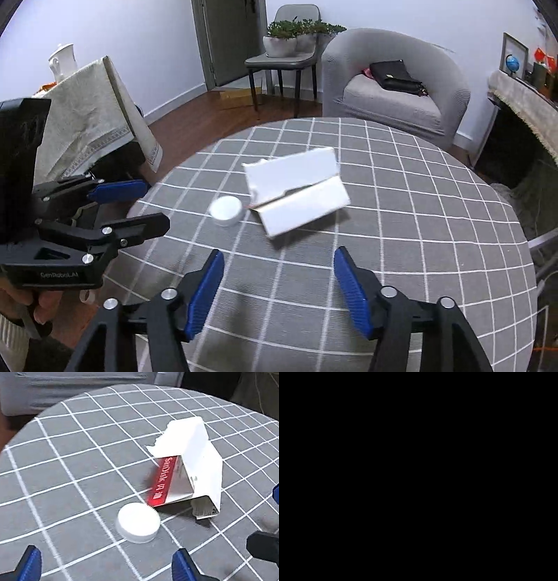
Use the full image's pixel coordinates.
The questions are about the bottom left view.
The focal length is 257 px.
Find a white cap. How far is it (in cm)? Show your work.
Location: (137, 521)
Edges: (117, 515), (159, 530)
Apparent size = sqrt((159 - 117)**2 + (530 - 515)**2) = 45 px
Real size ~ 3.1 cm
Distance = focal length * real size / apparent size = 257 * 3.1 / 45 = 17.7 cm
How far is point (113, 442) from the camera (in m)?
0.253
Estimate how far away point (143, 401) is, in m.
0.330
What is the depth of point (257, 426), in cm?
34.5
